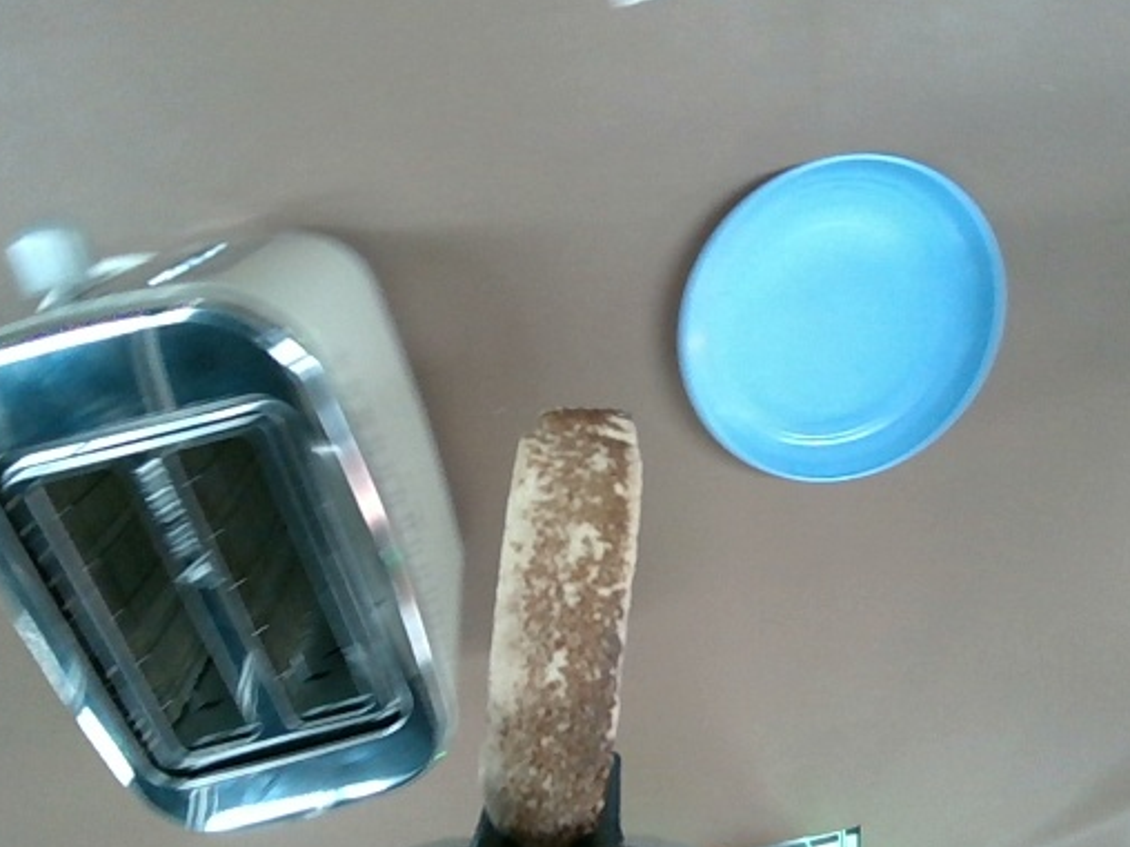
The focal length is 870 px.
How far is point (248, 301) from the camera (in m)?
0.317
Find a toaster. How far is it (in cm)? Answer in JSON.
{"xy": [210, 579], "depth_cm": 34.9}
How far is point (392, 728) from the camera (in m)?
0.393
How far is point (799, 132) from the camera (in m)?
0.487
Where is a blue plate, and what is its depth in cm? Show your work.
Location: (841, 319)
Edge pixels: (679, 317), (1004, 317)
Apparent span = 1004 - 679 = 325 px
True span ≈ 20.3 cm
Depth = focal length * true span / apparent span = 870 * 20.3 / 325 = 54.3 cm
